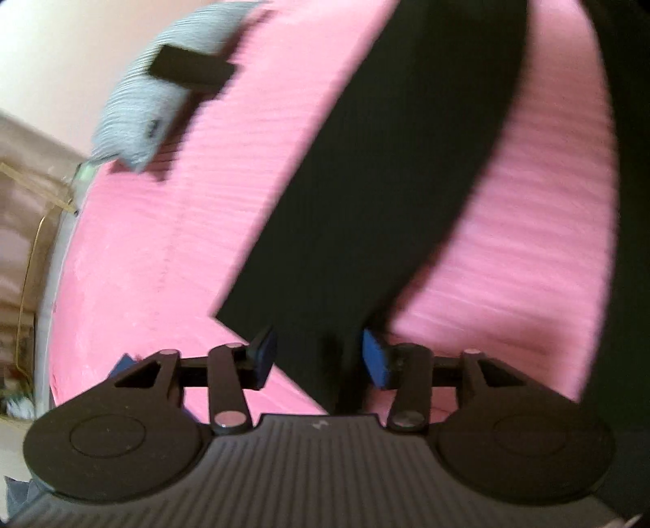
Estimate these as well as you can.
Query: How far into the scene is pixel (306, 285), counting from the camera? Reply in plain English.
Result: Looking through the camera, pixel (306, 285) is about 24.2 centimetres away.
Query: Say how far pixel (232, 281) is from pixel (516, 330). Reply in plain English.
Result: Pixel (516, 330) lies at a distance from pixel (232, 281) of about 24.5 centimetres.
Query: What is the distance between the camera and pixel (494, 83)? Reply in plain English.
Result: Seen from the camera, pixel (494, 83) lies at a depth of 18.8 centimetres.
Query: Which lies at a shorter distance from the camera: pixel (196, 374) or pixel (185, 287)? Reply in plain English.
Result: When pixel (196, 374) and pixel (185, 287) are compared by distance to the camera, the closer is pixel (196, 374).
